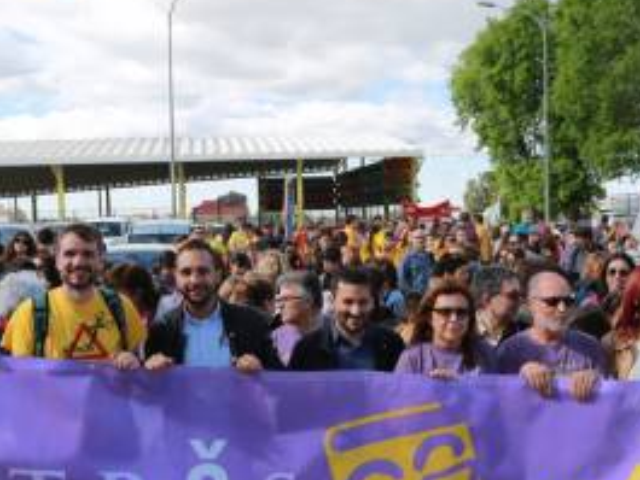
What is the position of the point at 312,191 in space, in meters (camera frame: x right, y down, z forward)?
(-0.47, -3.14, 63.95)

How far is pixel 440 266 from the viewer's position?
796 cm

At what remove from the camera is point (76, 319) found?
4.34m

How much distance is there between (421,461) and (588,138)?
35512mm

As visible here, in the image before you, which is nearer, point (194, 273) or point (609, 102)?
point (194, 273)

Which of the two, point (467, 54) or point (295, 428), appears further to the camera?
point (467, 54)

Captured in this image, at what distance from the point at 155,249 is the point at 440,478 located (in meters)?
11.8

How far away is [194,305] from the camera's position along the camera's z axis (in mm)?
4273

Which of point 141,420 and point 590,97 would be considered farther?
point 590,97

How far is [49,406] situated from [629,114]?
34575 millimetres

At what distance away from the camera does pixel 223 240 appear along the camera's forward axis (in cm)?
1912

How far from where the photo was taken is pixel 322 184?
6448cm

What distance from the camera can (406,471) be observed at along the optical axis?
3.75 metres

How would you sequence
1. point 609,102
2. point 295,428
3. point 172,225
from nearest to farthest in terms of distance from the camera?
point 295,428, point 172,225, point 609,102

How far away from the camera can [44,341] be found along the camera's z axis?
169 inches

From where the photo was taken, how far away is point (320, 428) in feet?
12.5

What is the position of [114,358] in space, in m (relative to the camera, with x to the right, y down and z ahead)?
(-0.86, 0.50, 3.95)

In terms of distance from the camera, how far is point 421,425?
3750mm

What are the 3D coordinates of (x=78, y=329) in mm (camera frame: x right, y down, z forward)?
(-1104, 415, 4316)

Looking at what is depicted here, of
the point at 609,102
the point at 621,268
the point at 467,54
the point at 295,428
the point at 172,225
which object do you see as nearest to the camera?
the point at 295,428

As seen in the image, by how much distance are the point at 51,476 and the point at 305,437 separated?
3.50 feet

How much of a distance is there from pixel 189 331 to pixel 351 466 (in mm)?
976

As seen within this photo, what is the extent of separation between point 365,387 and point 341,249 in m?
9.53
